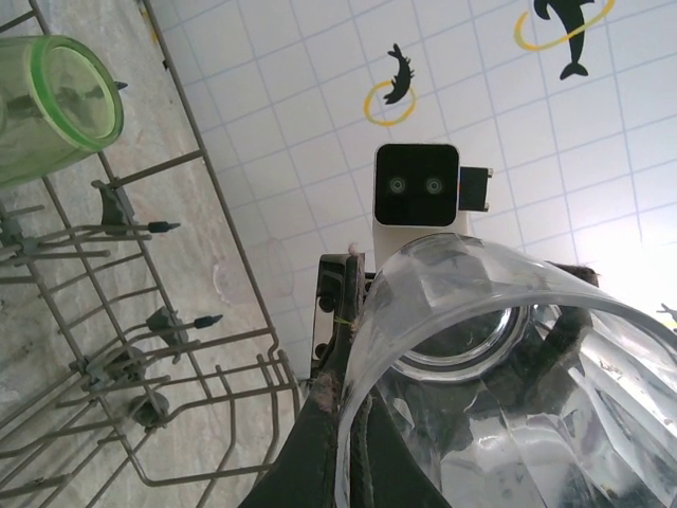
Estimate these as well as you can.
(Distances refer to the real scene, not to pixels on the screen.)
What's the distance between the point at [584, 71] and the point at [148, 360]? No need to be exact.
roughly 0.68 m

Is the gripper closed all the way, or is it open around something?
Open around something

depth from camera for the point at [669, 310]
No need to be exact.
roughly 0.70 m

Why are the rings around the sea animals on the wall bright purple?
They're yellow, not purple

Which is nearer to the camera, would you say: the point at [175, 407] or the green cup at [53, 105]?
the green cup at [53, 105]

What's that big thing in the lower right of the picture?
A clear, see-through cup

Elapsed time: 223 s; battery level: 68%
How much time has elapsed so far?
So far, 223 seconds have elapsed.

